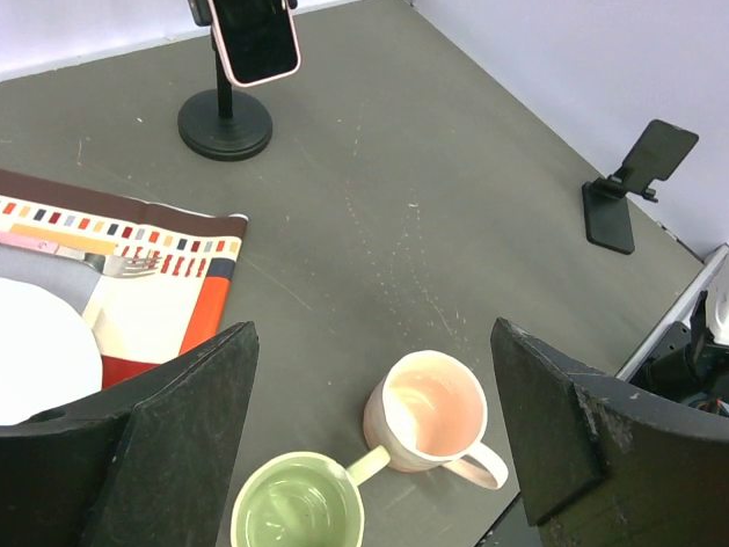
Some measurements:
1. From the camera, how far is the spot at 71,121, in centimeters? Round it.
52
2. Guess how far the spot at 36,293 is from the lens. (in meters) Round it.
0.38
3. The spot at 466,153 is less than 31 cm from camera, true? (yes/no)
No
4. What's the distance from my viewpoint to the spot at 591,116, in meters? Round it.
0.73
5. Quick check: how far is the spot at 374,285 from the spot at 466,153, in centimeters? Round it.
28
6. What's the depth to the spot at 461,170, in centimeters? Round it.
63
